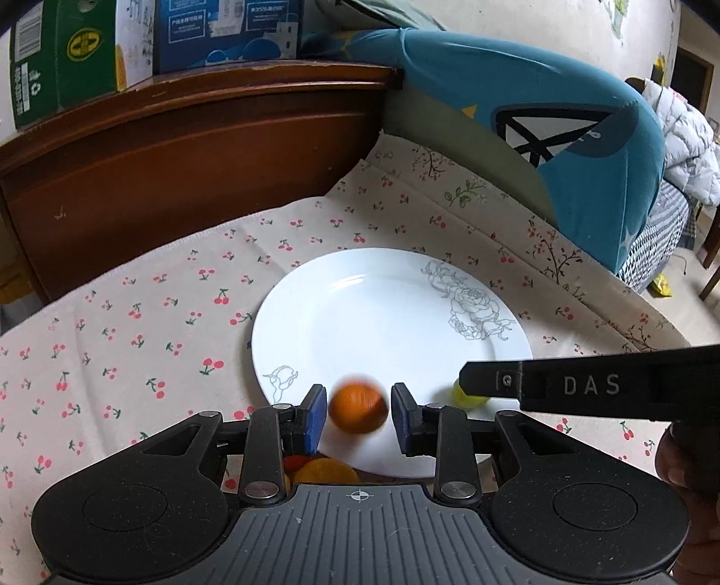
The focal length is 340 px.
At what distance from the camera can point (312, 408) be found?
0.393 feet

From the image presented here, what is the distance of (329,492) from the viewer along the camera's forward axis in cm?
6.0

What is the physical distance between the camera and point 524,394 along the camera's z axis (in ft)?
0.37

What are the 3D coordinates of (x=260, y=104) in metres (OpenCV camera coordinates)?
(-0.101, -0.208, 0.282)

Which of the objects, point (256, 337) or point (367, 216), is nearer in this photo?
point (256, 337)

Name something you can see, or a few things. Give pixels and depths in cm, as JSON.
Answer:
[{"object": "white plate", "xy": [382, 315], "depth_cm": 26.0}, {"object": "small orange fruit", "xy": [358, 408], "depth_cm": 13.9}]

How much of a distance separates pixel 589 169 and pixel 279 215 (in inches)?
11.96

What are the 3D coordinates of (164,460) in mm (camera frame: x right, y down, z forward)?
(-47, 36, 64)

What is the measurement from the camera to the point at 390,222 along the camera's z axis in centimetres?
35.9

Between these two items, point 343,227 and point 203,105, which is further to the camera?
point 343,227

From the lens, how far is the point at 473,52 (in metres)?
0.24

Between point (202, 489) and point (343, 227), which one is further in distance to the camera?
point (343, 227)

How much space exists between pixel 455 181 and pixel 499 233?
69mm

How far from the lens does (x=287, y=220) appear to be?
0.34m

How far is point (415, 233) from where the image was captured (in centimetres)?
34.5

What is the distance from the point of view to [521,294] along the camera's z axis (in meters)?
0.29

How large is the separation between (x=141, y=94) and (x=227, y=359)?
24.0 cm

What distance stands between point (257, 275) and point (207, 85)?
186 millimetres
